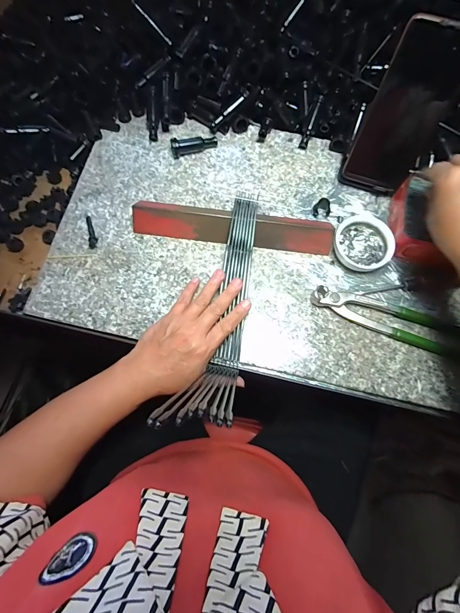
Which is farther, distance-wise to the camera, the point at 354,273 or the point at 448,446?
the point at 448,446

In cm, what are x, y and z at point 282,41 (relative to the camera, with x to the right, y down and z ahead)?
(7.4, -37.1, 43.4)

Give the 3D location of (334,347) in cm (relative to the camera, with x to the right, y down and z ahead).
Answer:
(12.8, 5.1, 37.9)

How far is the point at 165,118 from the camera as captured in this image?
0.43 m

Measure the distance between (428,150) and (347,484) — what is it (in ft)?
1.59

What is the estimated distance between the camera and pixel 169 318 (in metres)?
0.36

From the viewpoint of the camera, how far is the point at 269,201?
0.44 metres

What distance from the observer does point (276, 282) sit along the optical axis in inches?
15.79

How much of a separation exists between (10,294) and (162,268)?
212mm

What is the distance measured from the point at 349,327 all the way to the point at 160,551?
0.30 metres

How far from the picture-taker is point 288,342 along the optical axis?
381mm

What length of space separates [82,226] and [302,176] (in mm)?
316

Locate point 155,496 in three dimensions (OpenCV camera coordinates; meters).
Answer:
(-0.063, 0.161, 0.263)

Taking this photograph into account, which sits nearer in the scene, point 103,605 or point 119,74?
point 103,605

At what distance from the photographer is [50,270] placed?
1.316 feet

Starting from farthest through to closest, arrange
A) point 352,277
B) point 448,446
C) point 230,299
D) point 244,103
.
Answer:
point 448,446
point 244,103
point 352,277
point 230,299

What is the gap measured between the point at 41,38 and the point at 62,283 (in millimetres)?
438

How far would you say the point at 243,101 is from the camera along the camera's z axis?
444mm

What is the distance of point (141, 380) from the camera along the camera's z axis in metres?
0.33

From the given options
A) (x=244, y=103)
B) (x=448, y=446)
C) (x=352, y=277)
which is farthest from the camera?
(x=448, y=446)

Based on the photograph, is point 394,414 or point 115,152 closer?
point 115,152

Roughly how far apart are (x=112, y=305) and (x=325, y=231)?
11.34 inches

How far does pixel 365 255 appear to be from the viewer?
404 millimetres
